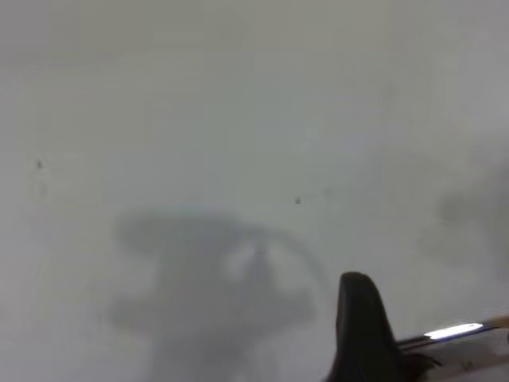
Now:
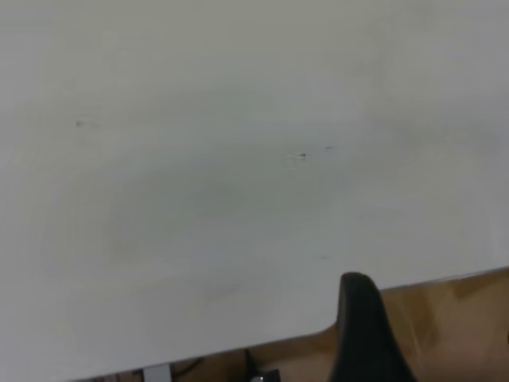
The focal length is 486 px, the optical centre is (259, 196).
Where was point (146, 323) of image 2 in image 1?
out of view
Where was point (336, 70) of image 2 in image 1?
[334, 99]
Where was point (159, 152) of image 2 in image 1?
[135, 202]
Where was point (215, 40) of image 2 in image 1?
[195, 57]
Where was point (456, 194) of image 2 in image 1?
[451, 247]
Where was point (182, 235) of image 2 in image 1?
[166, 299]
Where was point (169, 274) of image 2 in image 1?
[153, 341]
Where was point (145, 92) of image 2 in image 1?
[115, 127]
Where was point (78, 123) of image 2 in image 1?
[37, 167]
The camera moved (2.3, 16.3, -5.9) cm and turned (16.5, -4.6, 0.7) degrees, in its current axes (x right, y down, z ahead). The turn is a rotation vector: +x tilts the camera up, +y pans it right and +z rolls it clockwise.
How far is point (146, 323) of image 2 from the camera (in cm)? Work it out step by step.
Match in image 1: out of view, so can't triangulate
Depth by eye ≈ 40.1 cm
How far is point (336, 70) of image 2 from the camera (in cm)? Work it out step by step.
Match in image 1: (334, 99)
Lens distortion: small
Without the rotation = (334, 99) rotated by (-16.5, 4.6, -0.7) degrees = (373, 239)
Shift in y = 239 − 70 = 169 px
Pixels from centre = 239 − 196 = 43 px
Depth = (focal length × move down − pixels from centre × move ahead) / shift = (486 × 16.3 − 43 × (-5.9)) / 169 = (7921.8 − (-253.7)) / 169 = 8175.5 / 169 = 48.4 cm
